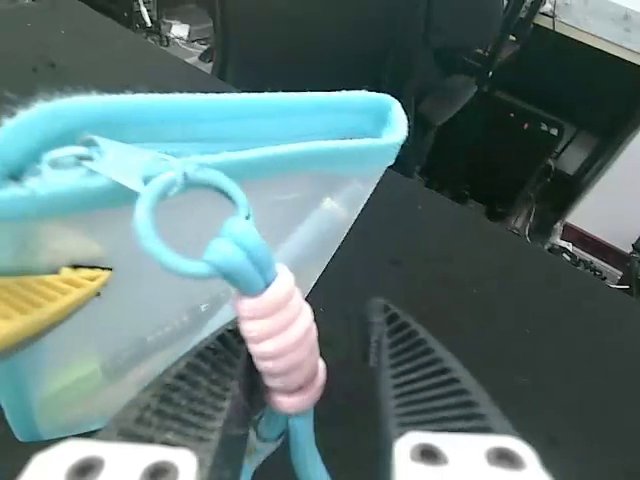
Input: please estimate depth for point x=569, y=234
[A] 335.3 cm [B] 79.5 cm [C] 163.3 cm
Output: C
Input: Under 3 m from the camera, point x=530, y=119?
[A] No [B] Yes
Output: B
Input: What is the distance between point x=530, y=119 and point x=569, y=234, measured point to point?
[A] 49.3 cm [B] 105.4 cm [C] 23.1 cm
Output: A
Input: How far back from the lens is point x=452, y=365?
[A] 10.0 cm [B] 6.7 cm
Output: A
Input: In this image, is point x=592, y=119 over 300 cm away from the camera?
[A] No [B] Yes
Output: A
